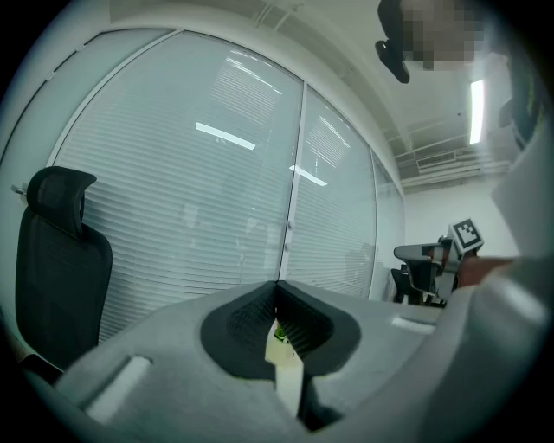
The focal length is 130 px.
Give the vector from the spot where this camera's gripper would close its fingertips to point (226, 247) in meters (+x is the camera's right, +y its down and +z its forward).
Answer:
(-0.190, 0.047, 0.329)

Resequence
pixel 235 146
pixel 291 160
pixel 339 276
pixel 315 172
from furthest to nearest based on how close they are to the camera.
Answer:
pixel 339 276 → pixel 315 172 → pixel 291 160 → pixel 235 146

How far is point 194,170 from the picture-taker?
15.46 inches

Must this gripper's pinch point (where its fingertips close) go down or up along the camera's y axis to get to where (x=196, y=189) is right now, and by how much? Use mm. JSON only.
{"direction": "up", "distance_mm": 158}

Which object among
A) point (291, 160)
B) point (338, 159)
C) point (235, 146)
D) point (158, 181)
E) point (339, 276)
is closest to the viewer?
point (158, 181)

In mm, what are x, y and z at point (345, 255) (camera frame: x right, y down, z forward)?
(460, 245, 811)

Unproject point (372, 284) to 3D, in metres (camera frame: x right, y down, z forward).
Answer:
(0.958, 0.655, 1.073)

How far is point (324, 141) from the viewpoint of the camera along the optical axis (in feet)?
2.569

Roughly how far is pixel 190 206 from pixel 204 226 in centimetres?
8.3

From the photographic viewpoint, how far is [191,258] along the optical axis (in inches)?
14.79

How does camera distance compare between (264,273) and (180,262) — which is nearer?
(180,262)

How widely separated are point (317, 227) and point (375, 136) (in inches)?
84.63

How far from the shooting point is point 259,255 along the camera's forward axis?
501 millimetres

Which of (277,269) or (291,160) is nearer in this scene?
(277,269)

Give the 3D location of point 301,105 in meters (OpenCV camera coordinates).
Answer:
(0.159, -0.764, 0.705)

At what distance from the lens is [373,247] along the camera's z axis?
109.4 centimetres

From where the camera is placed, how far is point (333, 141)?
0.850 m

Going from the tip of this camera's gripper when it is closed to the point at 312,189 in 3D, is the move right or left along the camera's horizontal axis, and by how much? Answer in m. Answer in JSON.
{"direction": "right", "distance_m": 0.174}

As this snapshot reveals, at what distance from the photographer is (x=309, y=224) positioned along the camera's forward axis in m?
0.644

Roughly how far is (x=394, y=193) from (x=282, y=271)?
2479mm

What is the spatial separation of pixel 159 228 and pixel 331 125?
124.6cm

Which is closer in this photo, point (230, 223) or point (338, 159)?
point (230, 223)

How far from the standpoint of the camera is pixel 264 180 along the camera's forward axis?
533 mm

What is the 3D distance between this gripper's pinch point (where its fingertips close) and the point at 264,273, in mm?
433

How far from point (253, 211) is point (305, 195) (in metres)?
0.292

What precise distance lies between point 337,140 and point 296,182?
638mm

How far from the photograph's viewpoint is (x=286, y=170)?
0.595 meters
